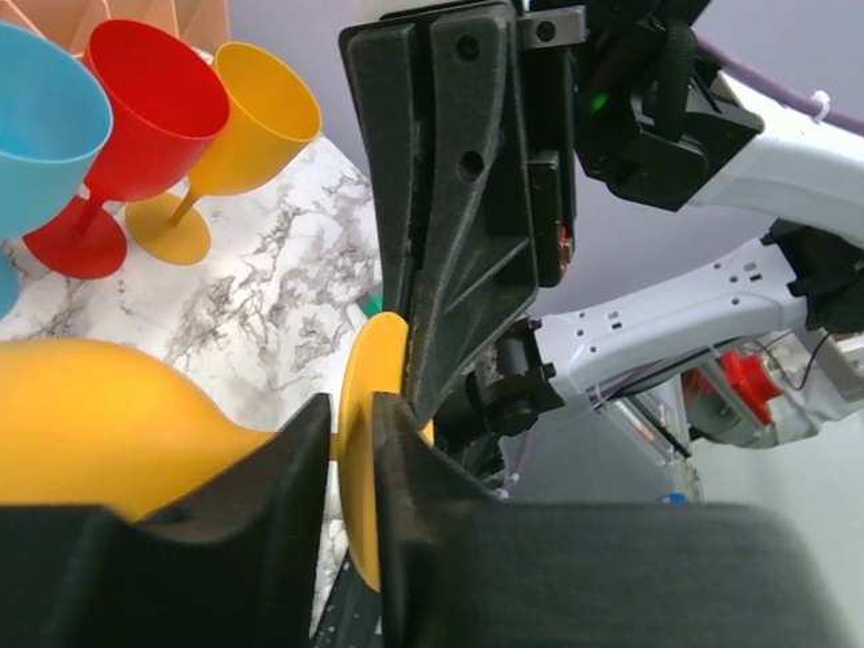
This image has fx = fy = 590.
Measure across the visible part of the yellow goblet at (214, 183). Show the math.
Real size ≈ 18.5 cm
Endpoints: (169, 263), (284, 63)
Size in pixels = √((284 − 169)² + (263 − 63)²) = 231 px
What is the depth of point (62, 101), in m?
0.302
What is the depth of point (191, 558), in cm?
4.5
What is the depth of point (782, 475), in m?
2.239
